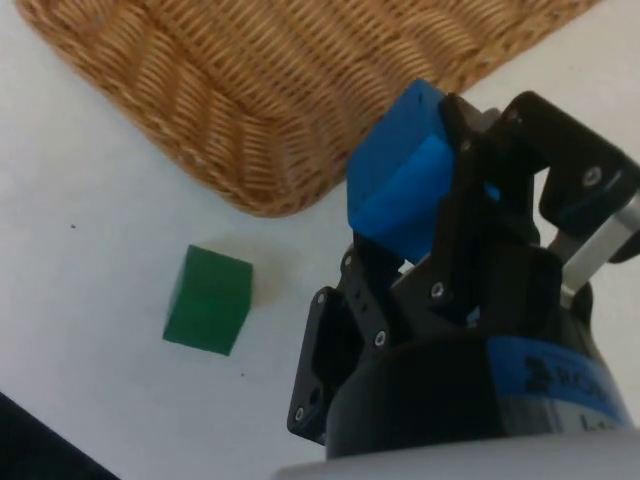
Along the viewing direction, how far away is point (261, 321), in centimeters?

48.4 cm

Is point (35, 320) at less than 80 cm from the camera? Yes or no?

yes

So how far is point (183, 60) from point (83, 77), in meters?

0.063 m

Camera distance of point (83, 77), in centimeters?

30.1 cm

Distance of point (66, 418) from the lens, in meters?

0.536 m

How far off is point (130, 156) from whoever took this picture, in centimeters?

39.7 cm

